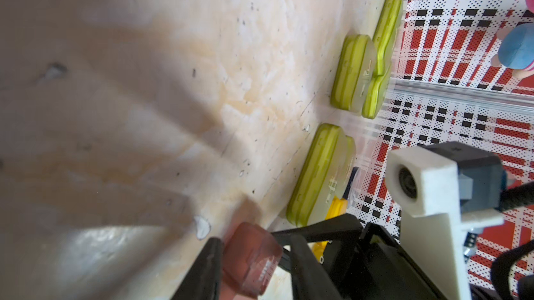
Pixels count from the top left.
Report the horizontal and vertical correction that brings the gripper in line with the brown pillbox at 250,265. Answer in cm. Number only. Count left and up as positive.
+0.2, -2.4
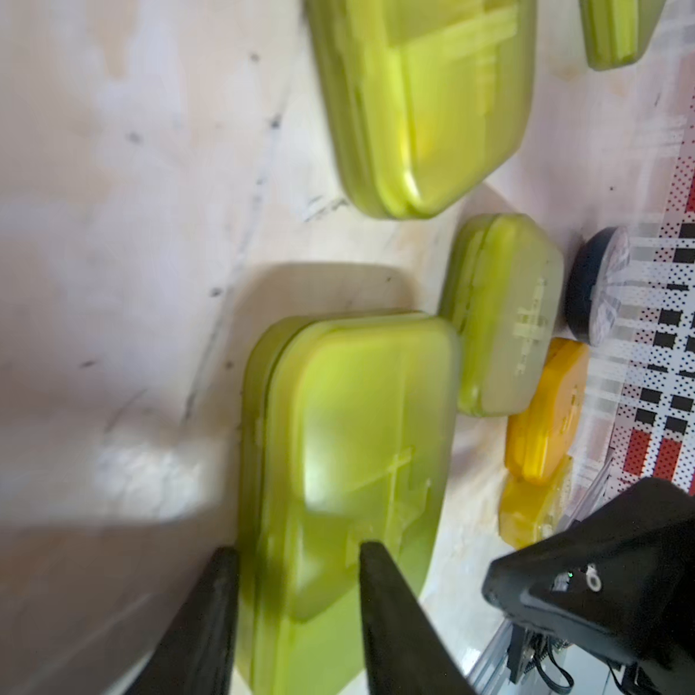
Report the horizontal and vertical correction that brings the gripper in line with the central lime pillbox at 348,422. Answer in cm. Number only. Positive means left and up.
-1.2, +3.3
